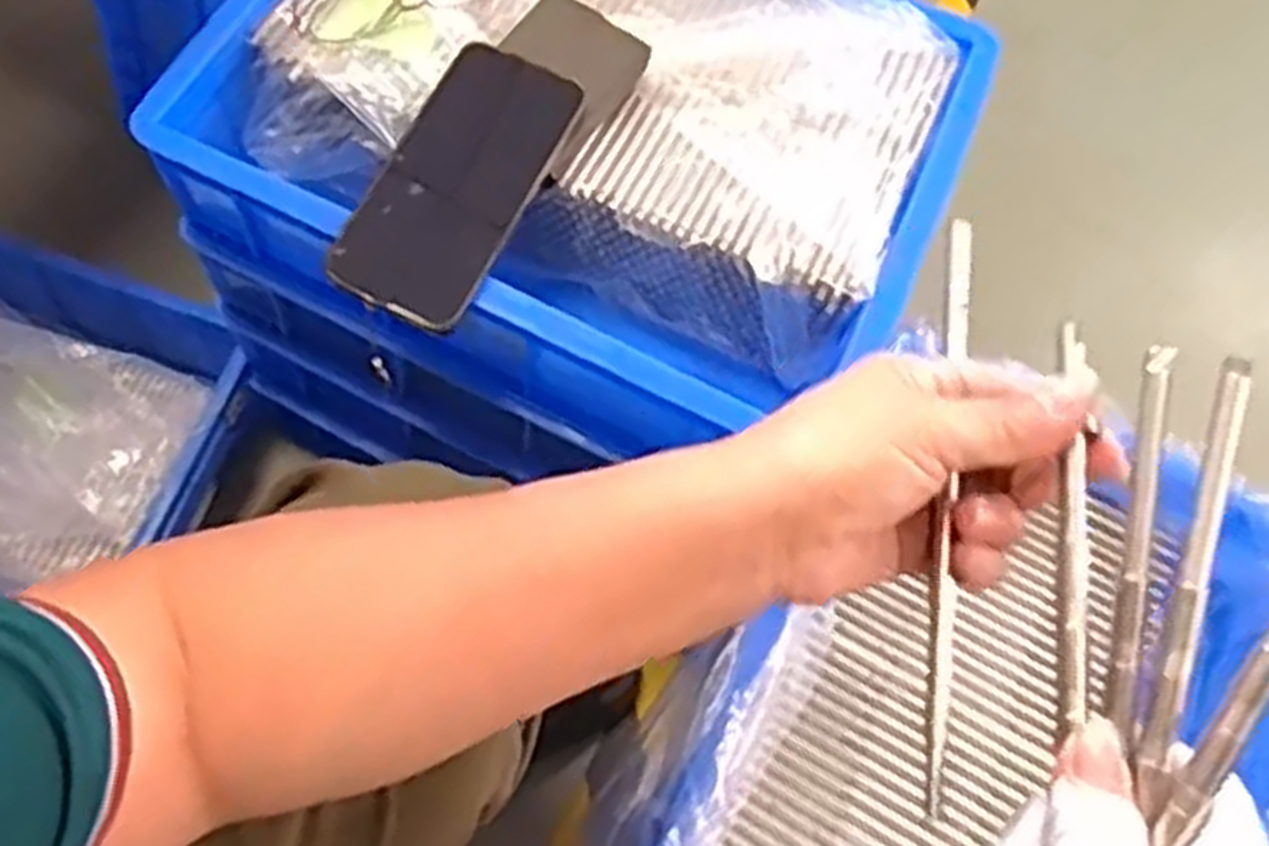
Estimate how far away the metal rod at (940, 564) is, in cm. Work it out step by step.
Endpoints: (959, 220), (932, 819)
Actual span: about 21.5 cm
Span in the image = sqrt((959 - 932)^2 + (819 - 220)^2) = 600 px
Focal length: about 1110 px
Depth = focal length * actual span / span in the image = 1110 * 21.5 / 600 = 39.8 cm
